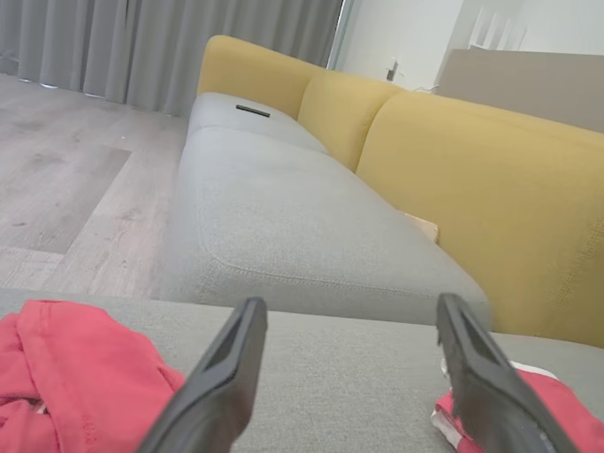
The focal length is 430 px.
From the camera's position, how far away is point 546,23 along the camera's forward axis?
1.67 m

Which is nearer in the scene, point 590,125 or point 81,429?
point 81,429

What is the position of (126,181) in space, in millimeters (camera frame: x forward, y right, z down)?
(1836, -695, -173)

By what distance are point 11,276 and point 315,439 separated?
99.0cm

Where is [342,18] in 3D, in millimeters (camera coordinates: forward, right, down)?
(3507, 325, -1613)

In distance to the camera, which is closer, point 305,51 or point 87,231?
point 87,231

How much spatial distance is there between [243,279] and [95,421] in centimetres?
42.5

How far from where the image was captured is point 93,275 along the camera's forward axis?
111.8 centimetres

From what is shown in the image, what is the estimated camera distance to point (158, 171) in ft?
6.89

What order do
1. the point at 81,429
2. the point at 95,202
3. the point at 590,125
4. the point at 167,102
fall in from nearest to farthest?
the point at 81,429, the point at 590,125, the point at 95,202, the point at 167,102

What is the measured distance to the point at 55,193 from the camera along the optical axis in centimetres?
153.9

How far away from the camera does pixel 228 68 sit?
2.77 meters

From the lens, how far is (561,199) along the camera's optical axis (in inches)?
28.69

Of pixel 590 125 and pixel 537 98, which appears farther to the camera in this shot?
pixel 537 98

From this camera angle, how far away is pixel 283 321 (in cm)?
44.1

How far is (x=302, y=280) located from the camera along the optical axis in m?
0.64

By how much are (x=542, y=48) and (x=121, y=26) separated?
2.85 meters

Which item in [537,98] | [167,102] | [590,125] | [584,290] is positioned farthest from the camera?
[167,102]

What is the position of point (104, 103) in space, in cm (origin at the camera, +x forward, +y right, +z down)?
(330.4, -138.6, -86.5)

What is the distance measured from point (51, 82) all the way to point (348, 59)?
2.12 meters

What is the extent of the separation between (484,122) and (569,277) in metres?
0.49

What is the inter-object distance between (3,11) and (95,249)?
2803mm

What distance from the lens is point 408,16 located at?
2.29m
